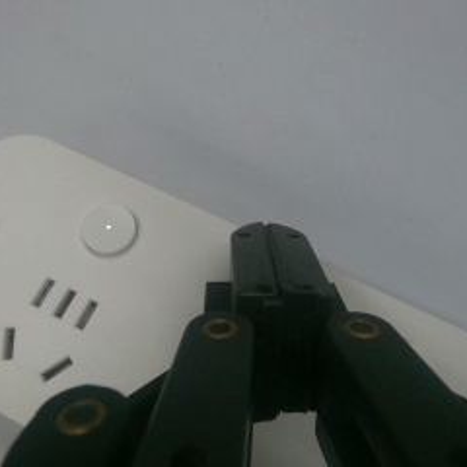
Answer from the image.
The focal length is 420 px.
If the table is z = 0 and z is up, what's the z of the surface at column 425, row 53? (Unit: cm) 0
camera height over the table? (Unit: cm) 14
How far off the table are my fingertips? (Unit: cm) 3
